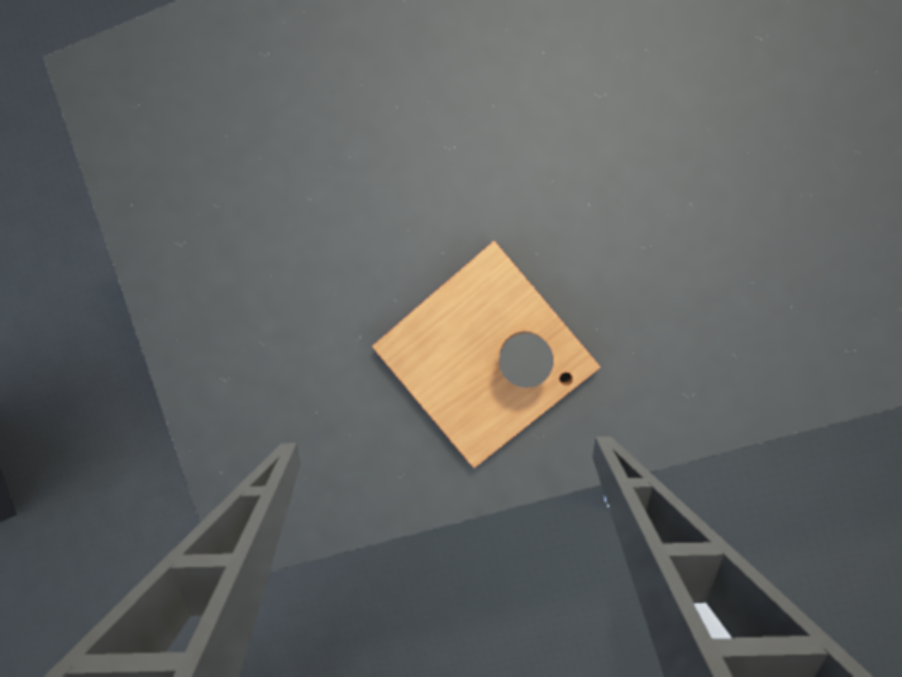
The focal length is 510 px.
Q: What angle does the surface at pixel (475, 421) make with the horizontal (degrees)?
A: 0 degrees
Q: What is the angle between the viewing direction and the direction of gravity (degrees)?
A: 7 degrees
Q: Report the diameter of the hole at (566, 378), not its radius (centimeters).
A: 1.4 centimeters
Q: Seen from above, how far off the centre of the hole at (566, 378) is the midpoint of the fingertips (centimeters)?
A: 8.4 centimeters
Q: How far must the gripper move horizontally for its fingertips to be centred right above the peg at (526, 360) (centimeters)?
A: 3.9 centimeters
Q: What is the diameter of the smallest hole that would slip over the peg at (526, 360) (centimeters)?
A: 4.9 centimeters
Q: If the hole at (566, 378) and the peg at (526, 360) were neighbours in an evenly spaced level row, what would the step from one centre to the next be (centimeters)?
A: 4.6 centimeters
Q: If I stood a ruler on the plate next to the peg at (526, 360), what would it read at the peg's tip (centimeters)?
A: 4.0 centimeters
